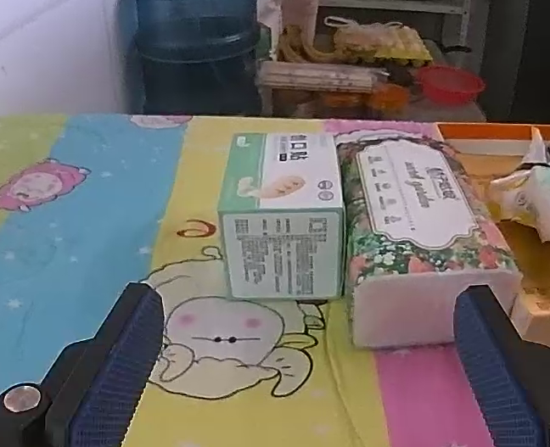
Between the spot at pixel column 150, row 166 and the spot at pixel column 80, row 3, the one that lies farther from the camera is the spot at pixel column 80, row 3.
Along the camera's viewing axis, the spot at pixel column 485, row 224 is 267 millimeters out.
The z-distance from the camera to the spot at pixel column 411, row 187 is 292 millimeters.
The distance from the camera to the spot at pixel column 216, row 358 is 273 millimeters.
